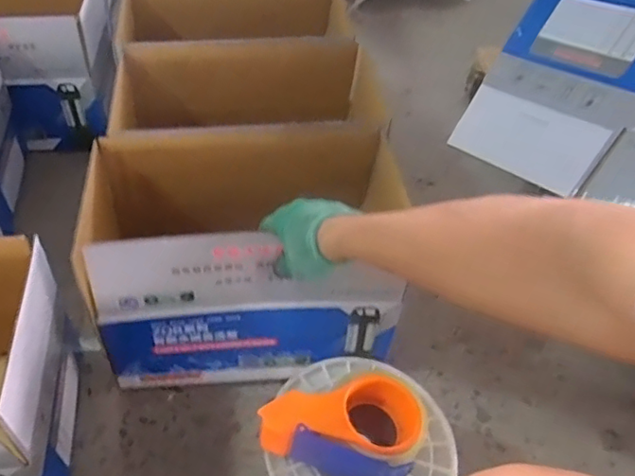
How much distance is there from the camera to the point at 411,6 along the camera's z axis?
1523 millimetres

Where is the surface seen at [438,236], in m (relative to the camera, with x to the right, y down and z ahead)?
(0.094, -0.001, 0.457)

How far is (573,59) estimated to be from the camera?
0.860 m

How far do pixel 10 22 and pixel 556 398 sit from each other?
1.053 m

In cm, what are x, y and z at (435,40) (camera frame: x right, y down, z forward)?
(30.1, -51.4, 150.9)

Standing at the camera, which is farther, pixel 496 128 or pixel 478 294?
pixel 496 128

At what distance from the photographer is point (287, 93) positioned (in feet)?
3.087

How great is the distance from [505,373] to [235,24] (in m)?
0.792

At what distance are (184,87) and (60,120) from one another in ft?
1.012

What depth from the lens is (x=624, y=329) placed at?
0.353 m

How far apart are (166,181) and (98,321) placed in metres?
0.226

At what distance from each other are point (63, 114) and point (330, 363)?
74.5 cm

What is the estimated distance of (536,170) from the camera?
0.876 metres

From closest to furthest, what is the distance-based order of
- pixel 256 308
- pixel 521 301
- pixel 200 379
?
pixel 521 301, pixel 256 308, pixel 200 379

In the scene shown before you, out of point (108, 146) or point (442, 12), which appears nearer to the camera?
point (108, 146)

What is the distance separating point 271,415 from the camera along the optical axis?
1.698ft

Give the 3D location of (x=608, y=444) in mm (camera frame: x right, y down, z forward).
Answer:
(400, 288, 828)

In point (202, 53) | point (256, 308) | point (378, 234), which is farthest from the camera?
point (202, 53)

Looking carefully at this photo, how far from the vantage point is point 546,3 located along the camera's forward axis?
910 mm

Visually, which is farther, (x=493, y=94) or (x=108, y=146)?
(x=493, y=94)

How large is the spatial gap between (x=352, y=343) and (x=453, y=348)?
0.213 metres

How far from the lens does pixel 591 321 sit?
37.1 cm

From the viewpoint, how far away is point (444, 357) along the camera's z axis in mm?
912
